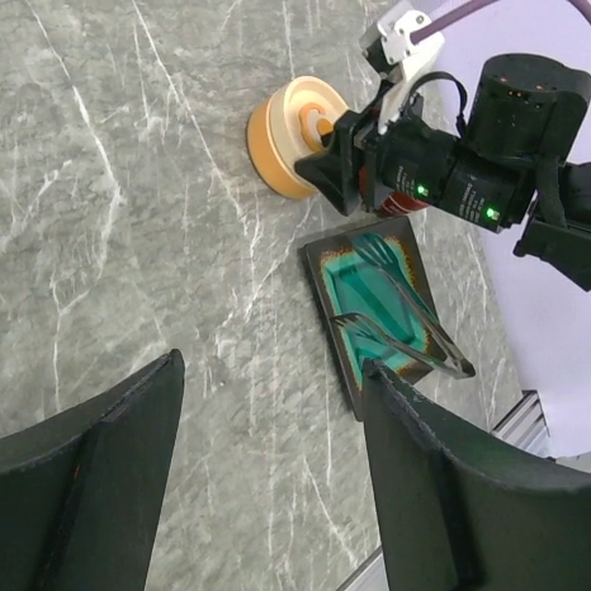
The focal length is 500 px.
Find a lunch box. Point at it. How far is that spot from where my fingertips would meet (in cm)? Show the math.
Where the fingertips would meet: pixel (271, 366), depth ~ 14.9 cm
Lunch box: pixel (291, 133), depth ~ 48.8 cm
Ahead = object depth - fingertip depth = 48.8 - 14.9 = 33.9 cm
Right of the fingertips ~ 0.6 cm
Down from the fingertips ~ -18.9 cm
Total distance = sqrt(ahead**2 + right**2 + down**2) = sqrt(33.9**2 + 0.6**2 + (-18.9)**2) = 38.8 cm
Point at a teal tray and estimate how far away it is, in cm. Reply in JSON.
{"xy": [325, 285], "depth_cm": 55.4}
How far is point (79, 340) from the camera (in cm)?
38.4
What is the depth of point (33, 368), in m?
0.360
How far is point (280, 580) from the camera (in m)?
0.477
